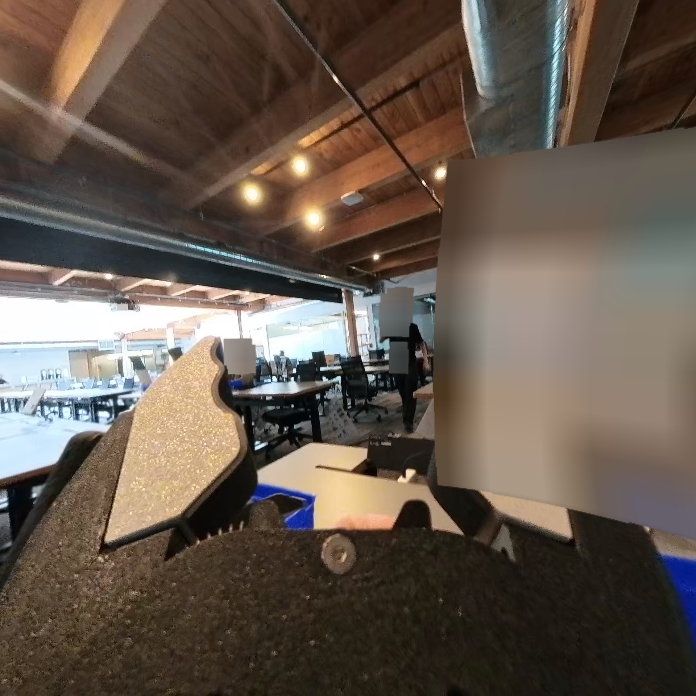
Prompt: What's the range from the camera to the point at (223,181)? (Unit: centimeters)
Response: Roughly 321.3cm.

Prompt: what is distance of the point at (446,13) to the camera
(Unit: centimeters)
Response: Roughly 186.7cm.

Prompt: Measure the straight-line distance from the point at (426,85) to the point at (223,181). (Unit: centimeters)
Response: Roughly 224.3cm.

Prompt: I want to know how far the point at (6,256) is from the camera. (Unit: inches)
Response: Roughly 118.7in.

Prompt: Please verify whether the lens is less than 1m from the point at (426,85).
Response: Nope.

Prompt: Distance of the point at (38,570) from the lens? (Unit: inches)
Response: Roughly 2.0in.

